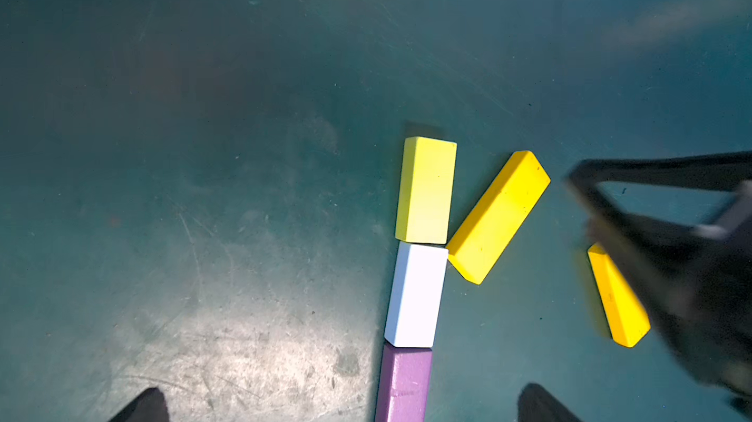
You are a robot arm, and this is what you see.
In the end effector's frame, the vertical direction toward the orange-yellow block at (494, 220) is down.
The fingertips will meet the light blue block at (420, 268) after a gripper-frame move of 4.7 centimeters right, 5.3 centimeters down and 10.7 centimeters forward.
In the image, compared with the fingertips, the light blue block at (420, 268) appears higher.
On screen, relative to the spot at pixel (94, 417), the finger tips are higher.
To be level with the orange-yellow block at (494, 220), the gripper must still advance 13.4 centimeters.
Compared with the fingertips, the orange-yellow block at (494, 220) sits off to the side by 9.9 centimeters right.
